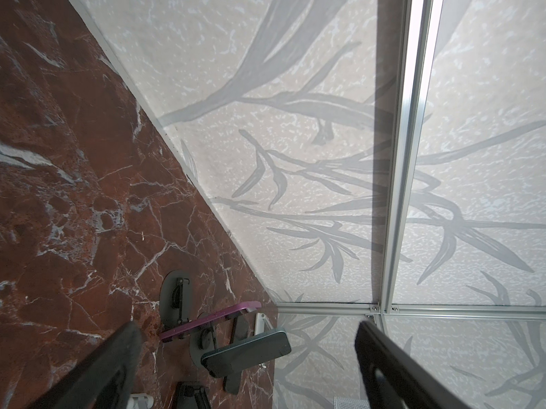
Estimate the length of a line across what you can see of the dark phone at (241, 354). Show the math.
Physical span: about 14.6 cm
Endpoints: (206, 368), (287, 338)
Apparent span = sqrt((287 - 206)^2 + (368 - 338)^2) = 86 px
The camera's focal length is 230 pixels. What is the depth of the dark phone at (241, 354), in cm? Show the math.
Distance from the camera = focal length * physical span / apparent span = 230 * 14.6 / 86 = 39.0 cm
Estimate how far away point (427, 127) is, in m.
0.370
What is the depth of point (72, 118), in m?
0.266
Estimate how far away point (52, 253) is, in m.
0.231
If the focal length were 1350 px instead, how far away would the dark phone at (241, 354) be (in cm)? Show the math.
Distance from the camera = focal length * physical span / apparent span = 1350 * 14.6 / 86 = 229.2 cm
